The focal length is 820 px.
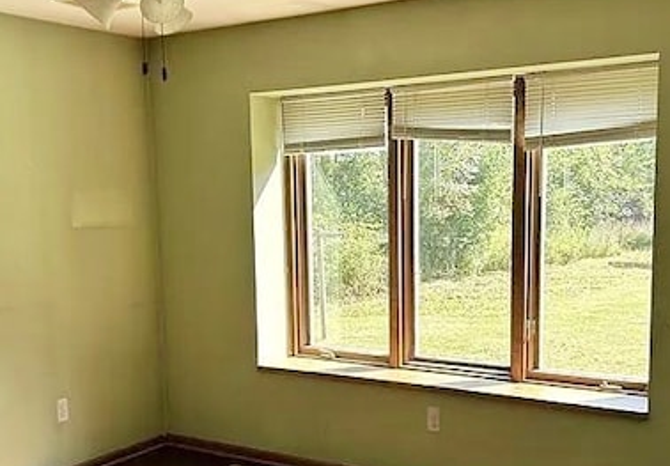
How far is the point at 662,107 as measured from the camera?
130 inches

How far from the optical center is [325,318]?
4.59m

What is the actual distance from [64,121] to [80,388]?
4.61 feet

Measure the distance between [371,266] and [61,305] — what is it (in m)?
1.62

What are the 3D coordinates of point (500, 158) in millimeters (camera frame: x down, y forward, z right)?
(-350, 3913, 785)

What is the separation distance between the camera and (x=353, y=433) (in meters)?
4.17

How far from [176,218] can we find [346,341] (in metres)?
1.20

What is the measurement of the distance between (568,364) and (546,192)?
2.65 feet

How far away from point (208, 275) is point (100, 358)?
74cm

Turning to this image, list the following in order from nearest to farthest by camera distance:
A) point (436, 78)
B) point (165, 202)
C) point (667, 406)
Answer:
1. point (667, 406)
2. point (436, 78)
3. point (165, 202)

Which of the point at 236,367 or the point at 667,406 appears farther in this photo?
the point at 236,367

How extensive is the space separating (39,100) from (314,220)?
1.53 metres

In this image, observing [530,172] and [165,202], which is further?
[165,202]

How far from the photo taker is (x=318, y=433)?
4289mm

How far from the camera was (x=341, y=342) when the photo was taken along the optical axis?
4.53 m

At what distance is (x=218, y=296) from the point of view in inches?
181

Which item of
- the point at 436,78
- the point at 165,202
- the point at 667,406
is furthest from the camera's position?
the point at 165,202

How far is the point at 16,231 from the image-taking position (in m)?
4.06

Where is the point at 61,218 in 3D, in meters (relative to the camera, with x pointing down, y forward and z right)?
(-0.07, 4.28, -1.40)

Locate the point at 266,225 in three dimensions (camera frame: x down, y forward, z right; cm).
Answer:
(-4, 453, -37)

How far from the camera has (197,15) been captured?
13.5 ft

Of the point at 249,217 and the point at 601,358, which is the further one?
the point at 249,217

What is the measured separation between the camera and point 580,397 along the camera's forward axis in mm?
3592
